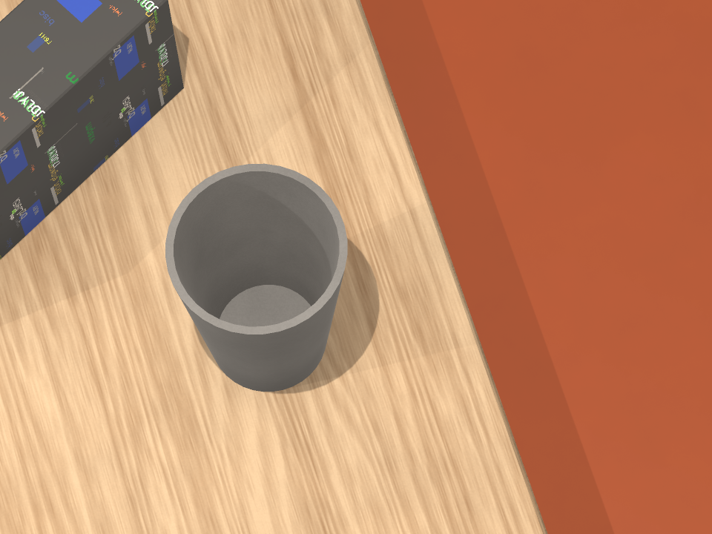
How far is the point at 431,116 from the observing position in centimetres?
214.3

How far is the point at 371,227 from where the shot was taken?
44.27 inches

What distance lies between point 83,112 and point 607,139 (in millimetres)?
1096

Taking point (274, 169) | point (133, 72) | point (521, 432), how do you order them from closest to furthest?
point (274, 169)
point (133, 72)
point (521, 432)

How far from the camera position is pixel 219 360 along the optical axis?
1077 mm

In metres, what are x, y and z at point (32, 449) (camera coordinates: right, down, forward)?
(-0.127, 0.072, 1.094)

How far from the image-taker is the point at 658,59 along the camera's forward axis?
2.157 meters

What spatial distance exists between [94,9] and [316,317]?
15.4 cm

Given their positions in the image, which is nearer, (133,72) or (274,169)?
(274,169)

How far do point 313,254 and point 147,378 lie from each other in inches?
3.55

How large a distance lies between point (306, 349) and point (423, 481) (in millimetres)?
77

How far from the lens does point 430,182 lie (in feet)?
6.970

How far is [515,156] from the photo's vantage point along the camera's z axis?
83.89 inches

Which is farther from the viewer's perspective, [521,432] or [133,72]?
[521,432]

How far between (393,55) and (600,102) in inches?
6.47

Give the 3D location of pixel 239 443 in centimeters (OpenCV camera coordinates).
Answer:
(-4.6, 6.9, 109.4)

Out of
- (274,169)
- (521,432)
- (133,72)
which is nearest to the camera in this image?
(274,169)

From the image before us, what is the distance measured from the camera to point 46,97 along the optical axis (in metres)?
1.053

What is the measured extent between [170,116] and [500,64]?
3.400 feet

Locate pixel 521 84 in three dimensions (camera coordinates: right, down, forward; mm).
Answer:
(127, -141, 2151)

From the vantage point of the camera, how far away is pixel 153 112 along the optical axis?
1.139m

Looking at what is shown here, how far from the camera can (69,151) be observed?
109.8 centimetres
